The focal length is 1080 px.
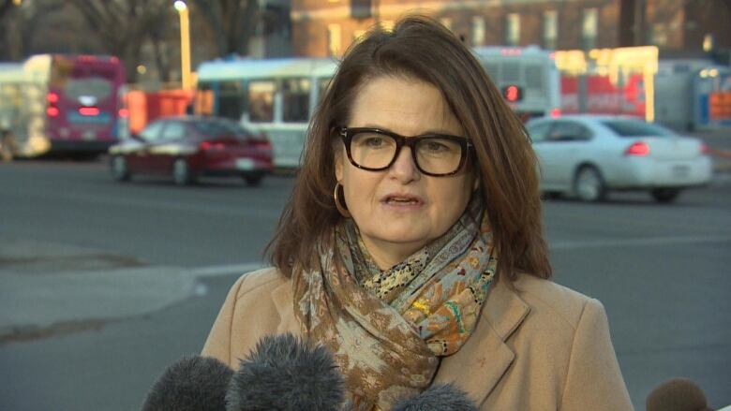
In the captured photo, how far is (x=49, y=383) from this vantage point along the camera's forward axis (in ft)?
21.7

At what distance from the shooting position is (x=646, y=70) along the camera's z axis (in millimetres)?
32812

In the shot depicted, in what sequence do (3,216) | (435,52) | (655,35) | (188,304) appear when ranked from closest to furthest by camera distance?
(435,52)
(188,304)
(3,216)
(655,35)

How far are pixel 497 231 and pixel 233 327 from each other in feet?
2.00

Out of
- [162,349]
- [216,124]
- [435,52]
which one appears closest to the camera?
[435,52]

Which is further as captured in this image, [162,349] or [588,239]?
[588,239]

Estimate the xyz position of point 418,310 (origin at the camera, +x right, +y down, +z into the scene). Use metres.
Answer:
(0.10, 0.20, 2.06)

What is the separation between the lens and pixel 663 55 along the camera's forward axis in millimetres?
59750

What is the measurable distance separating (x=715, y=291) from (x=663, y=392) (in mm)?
7507

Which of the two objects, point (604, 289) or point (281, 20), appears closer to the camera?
point (604, 289)

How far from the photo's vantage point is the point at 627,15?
4494 centimetres

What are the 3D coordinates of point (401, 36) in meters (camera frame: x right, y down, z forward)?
(0.07, -0.35, 2.21)

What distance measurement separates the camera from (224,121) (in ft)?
76.5

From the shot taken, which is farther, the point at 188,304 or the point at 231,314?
the point at 188,304

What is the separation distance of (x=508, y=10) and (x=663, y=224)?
48.9 meters

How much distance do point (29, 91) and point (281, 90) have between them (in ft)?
39.7

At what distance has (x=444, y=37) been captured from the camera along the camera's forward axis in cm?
219

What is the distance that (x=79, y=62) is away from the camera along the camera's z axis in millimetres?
35062

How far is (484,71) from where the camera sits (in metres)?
2.16

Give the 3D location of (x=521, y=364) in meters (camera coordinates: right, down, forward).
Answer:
(0.30, 0.31, 2.11)

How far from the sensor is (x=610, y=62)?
35531mm

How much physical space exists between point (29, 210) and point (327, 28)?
18.9m

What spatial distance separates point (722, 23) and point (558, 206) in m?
48.1
